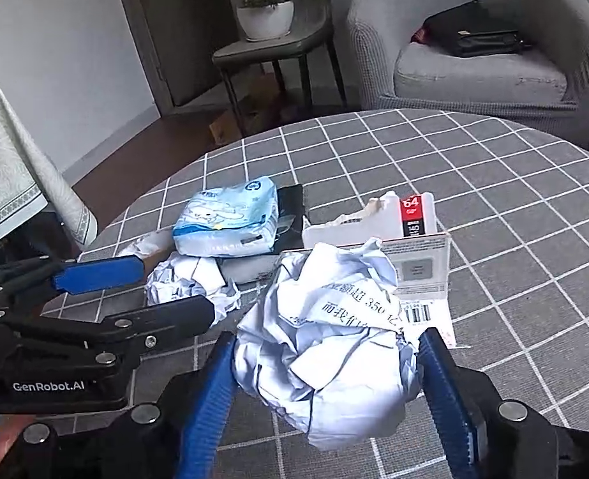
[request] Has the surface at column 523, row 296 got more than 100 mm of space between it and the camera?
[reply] Yes
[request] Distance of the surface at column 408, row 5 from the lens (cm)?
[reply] 113.5 cm
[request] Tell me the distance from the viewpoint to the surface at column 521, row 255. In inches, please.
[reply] 8.0 in
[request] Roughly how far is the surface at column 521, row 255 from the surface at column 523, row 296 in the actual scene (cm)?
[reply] 3.1 cm
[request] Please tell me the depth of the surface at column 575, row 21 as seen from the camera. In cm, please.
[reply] 68.5 cm
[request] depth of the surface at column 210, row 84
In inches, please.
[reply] 103.5 in
